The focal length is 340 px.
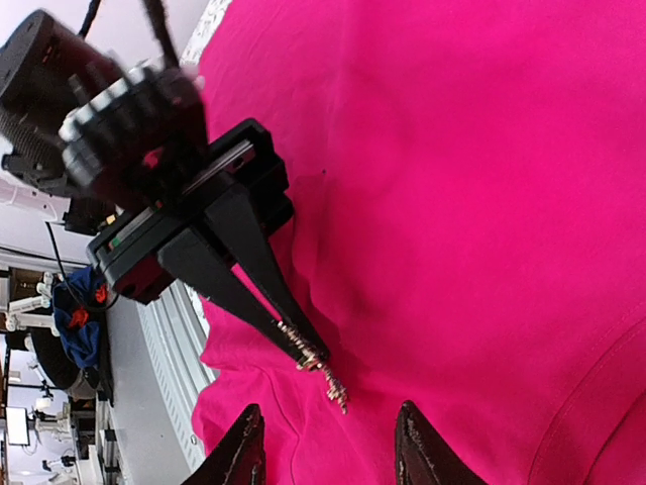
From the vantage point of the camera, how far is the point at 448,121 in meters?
0.144

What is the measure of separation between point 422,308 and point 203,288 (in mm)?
89

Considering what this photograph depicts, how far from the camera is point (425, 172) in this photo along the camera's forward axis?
0.149 metres

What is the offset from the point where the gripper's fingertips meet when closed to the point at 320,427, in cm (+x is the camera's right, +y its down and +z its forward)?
(-0.4, 4.7, 7.2)

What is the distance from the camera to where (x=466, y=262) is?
0.128 metres

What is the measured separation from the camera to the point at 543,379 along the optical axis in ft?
0.314

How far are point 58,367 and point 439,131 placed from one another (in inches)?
66.25

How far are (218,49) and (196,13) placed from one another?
293 mm

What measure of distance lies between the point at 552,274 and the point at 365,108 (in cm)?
13.1

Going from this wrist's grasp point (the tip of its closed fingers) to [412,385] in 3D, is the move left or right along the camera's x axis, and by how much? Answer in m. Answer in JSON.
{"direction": "right", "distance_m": 0.035}

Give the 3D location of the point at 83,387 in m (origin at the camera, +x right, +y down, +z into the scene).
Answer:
(-1.110, 0.672, 1.212)

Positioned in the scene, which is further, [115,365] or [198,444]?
[115,365]

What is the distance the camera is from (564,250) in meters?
0.100

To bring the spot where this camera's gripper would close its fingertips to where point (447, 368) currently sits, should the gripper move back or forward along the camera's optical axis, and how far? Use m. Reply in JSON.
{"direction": "forward", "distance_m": 0.028}

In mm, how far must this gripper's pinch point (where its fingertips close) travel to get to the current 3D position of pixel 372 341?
61

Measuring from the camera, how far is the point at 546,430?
89mm

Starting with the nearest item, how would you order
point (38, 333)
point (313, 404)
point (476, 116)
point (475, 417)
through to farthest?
1. point (475, 417)
2. point (476, 116)
3. point (313, 404)
4. point (38, 333)

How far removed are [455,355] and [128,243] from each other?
0.140 meters

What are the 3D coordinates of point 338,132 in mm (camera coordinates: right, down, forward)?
(8, -63, 196)

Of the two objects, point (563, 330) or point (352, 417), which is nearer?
point (563, 330)

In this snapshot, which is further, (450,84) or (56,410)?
(56,410)

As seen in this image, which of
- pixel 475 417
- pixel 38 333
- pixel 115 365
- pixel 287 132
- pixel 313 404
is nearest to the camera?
pixel 475 417

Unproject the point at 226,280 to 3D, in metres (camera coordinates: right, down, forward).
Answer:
(-0.039, 0.016, 0.132)

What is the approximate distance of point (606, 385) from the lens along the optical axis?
80 mm

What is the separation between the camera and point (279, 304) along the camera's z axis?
0.447 ft

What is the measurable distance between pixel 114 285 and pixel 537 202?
0.170 meters

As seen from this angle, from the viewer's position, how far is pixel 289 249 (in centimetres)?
20.8
